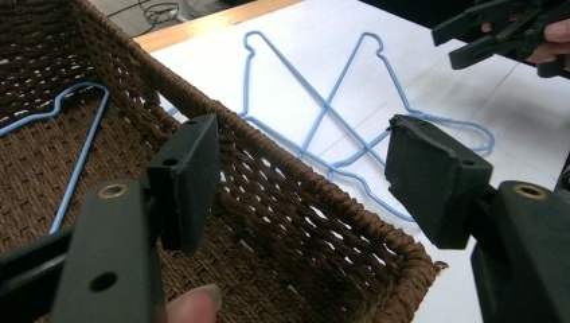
Prompt: Can you see whether the spot at (x=379, y=268) or the spot at (x=20, y=225) is farther from the camera?
Response: spot at (x=20, y=225)

Prompt: how far away is the spot at (x=405, y=67) from the spot at (x=379, y=268)
Report lengths in meters. No need to be exact. Number only.
Response: 0.40

Prompt: the spot at (x=405, y=67) further from lens than the spot at (x=308, y=307)
Response: Yes

Prompt: Please report the distance between the lens and the spot at (x=385, y=158). Report lengths in meters. No need to be exact. Number only.
Response: 0.32

Prompt: What is the depth value of the spot at (x=104, y=45) in meters? No need to be exact. Number only.
Response: 0.27

